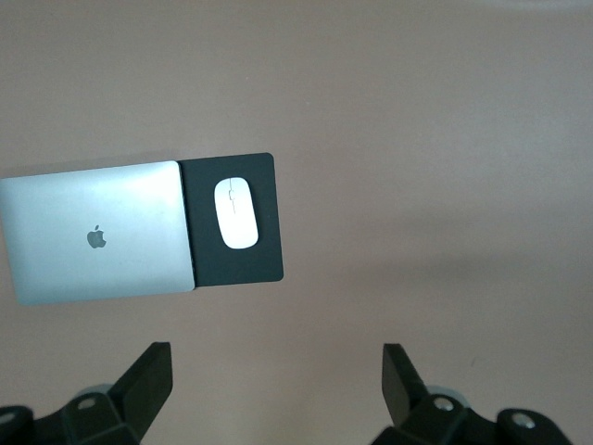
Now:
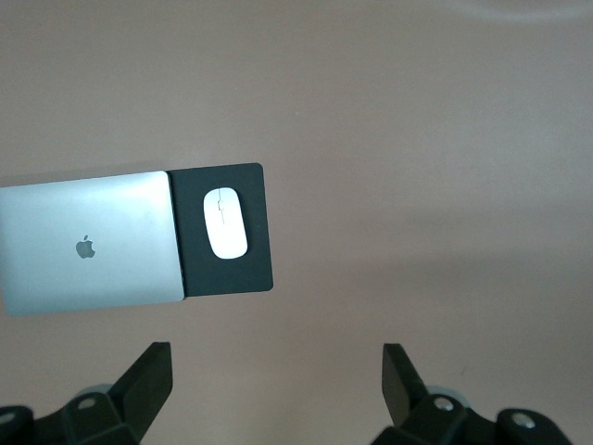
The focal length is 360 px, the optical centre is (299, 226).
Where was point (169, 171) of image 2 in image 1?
[179, 161]
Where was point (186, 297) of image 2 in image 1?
[197, 287]
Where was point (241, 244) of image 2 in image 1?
[252, 233]
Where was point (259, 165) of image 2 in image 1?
[270, 155]
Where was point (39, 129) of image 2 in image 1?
[51, 119]
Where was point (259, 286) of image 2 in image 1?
[270, 277]
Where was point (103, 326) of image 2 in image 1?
[113, 317]
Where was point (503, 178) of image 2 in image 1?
[514, 168]
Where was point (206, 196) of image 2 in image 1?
[217, 185]
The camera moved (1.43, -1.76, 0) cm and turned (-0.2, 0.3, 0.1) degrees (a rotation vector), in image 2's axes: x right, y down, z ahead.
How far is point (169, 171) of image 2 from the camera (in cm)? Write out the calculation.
In image 1: (179, 161)
Lens distortion: small
Corrected for the turn = (179, 161) rotated by (0.2, -0.3, -0.1) degrees = (177, 160)
Shift in y = 160 - 171 = -11 px
Pixels from centre = 160 - 226 = -66 px
Depth = (focal length * move down - pixels from centre * move ahead) / shift = (360 * (-1.76) - (-66) * 0) / (-11) = (-633.6 - 0) / (-11) = -633.6 / (-11) = 57.6 cm
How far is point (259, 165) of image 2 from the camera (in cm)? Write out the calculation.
In image 1: (270, 155)
Lens distortion: small
Corrected for the turn = (270, 155) rotated by (0.2, -0.3, -0.1) degrees = (268, 154)
Shift in y = 154 - 165 = -11 px
Pixels from centre = 154 - 226 = -72 px
Depth = (focal length * move down - pixels from centre * move ahead) / shift = (360 * (-1.76) - (-72) * 0) / (-11) = (-633.6 - 0) / (-11) = -633.6 / (-11) = 57.6 cm
